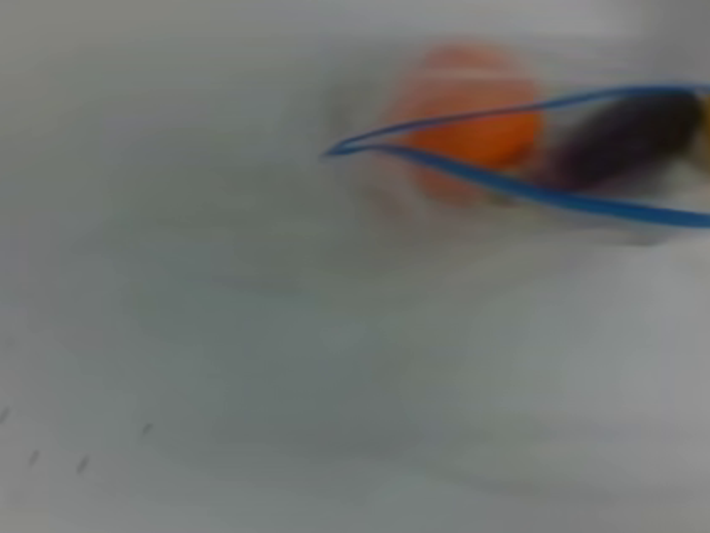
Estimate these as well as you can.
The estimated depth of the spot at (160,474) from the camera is 46 cm.
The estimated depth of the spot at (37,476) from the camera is 46 cm.
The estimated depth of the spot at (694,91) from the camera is 58 cm.
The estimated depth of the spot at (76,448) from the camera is 47 cm.
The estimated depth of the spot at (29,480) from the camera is 46 cm.
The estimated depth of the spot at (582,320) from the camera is 50 cm.
